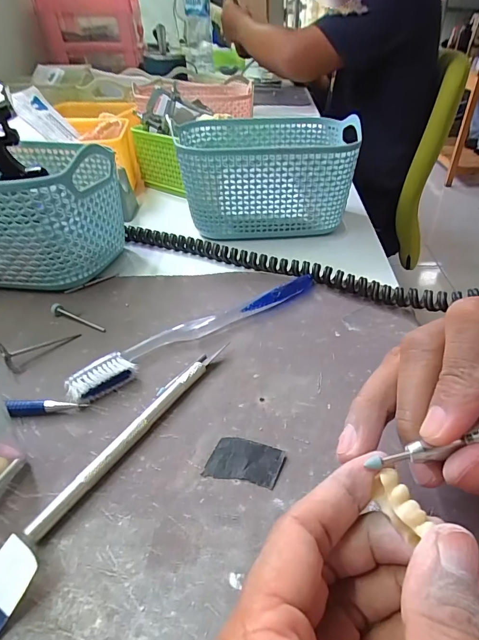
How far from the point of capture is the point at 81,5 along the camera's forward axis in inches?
32.99

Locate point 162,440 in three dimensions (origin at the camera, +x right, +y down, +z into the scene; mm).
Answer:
(-39, 62, 191)

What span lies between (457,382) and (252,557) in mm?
102

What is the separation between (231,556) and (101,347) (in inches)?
6.29

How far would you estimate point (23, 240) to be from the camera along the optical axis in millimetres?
281

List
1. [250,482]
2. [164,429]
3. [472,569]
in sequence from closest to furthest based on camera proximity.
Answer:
[472,569] < [250,482] < [164,429]

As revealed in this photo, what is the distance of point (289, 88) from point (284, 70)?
0.271 meters

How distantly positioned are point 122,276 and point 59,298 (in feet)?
0.168

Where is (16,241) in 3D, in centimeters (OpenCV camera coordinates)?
(-15.2, -5.1, 28.2)

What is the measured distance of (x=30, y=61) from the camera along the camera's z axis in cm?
89.5

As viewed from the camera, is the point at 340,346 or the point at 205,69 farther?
the point at 205,69

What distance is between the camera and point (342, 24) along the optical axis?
0.888m

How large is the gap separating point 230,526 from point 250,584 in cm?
6.4

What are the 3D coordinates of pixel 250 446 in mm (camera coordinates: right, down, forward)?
(6, 63, 182)

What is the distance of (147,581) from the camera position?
0.452 ft

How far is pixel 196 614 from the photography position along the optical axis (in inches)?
5.03

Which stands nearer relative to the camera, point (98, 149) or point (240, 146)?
point (98, 149)

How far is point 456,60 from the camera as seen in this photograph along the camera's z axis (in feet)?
3.119

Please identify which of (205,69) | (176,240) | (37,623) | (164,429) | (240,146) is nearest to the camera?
(37,623)

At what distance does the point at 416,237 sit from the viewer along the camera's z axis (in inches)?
46.30

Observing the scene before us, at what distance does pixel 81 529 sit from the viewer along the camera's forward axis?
0.513 ft

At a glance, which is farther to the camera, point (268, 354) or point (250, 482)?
point (268, 354)

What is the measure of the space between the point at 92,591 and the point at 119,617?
0.57 inches
